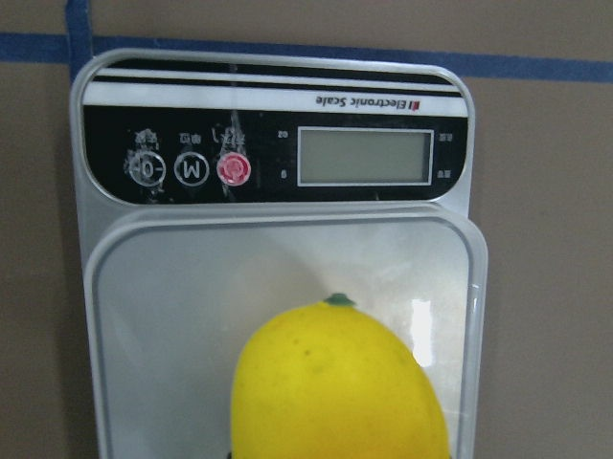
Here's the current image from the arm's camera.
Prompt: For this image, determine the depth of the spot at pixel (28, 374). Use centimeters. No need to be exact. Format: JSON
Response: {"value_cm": 18}

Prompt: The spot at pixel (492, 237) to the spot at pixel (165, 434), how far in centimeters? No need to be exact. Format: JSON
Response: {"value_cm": 17}

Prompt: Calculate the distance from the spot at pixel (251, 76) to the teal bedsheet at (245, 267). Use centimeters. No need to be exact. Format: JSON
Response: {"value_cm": null}

